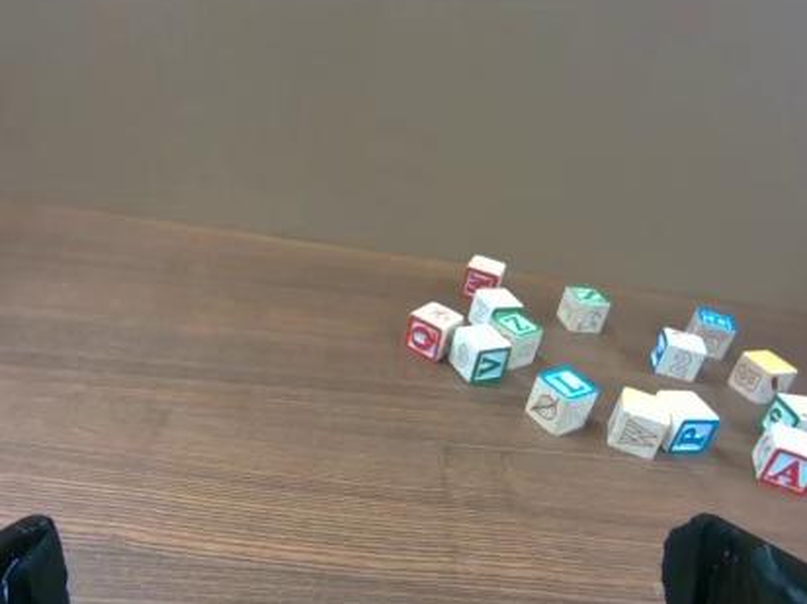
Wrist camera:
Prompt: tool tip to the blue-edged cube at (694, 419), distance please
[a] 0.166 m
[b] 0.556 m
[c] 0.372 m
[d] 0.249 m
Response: [c] 0.372 m

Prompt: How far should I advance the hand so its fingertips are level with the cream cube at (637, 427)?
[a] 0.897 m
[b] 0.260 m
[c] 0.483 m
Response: [b] 0.260 m

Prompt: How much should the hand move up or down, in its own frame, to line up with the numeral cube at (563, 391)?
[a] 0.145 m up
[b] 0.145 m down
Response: [b] 0.145 m down

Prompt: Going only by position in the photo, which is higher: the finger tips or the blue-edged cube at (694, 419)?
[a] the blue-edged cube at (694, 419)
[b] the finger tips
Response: [a] the blue-edged cube at (694, 419)

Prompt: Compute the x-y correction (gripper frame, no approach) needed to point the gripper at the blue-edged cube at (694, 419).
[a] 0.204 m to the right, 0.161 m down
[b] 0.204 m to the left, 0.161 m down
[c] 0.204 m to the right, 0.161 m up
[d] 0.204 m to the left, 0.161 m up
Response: [a] 0.204 m to the right, 0.161 m down

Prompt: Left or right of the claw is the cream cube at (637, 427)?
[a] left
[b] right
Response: [b] right

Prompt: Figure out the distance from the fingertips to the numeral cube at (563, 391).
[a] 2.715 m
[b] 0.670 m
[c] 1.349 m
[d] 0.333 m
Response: [d] 0.333 m

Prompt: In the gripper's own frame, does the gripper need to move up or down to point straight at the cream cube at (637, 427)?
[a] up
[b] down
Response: [b] down

